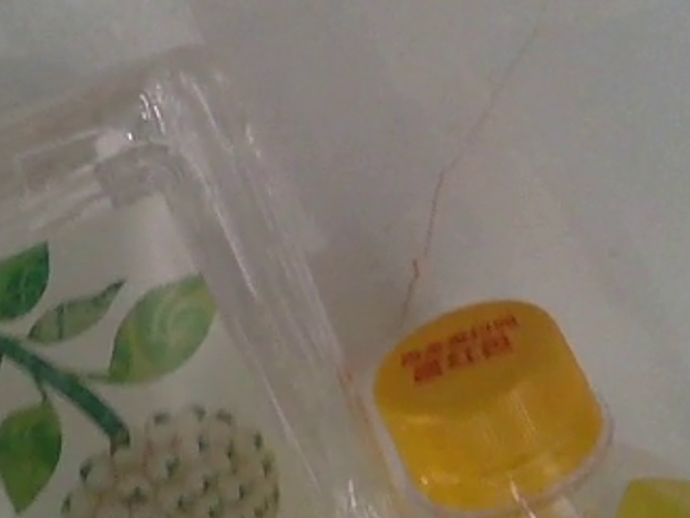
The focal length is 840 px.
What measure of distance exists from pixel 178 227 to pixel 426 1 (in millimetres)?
87

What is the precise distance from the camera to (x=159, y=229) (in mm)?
81

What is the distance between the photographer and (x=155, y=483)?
0.274 feet

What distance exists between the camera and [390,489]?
0.163 meters

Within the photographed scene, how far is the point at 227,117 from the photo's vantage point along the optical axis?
0.453 feet

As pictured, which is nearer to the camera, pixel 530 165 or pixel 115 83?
pixel 115 83

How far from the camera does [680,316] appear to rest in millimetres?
186

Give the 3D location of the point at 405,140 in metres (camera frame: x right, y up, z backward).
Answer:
(0.011, 0.022, -0.153)

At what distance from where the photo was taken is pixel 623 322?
0.591ft

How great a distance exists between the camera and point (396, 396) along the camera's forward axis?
12.6 centimetres

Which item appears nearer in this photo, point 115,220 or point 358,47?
point 115,220

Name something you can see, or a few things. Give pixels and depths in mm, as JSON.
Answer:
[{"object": "leaf-and-butterfly-labelled bottle", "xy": [140, 491], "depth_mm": 83}]

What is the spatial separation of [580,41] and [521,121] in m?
0.020

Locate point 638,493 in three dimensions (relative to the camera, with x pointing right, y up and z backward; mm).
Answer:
(31, -25, -97)

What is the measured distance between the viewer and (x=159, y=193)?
80 millimetres

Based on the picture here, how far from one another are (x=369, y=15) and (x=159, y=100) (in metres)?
0.040

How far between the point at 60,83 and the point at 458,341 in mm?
73

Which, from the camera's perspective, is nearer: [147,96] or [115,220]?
[115,220]
